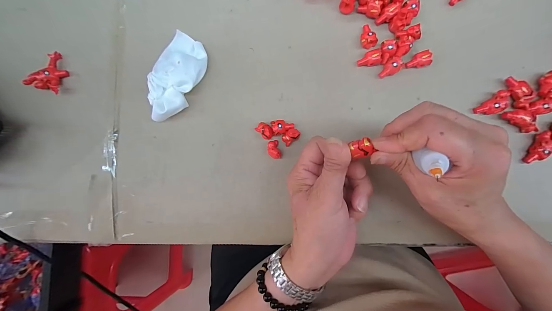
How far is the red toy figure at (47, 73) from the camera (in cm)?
27.6
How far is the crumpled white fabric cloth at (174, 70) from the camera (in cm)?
26.3
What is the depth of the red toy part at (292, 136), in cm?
26.4
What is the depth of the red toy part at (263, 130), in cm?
26.4
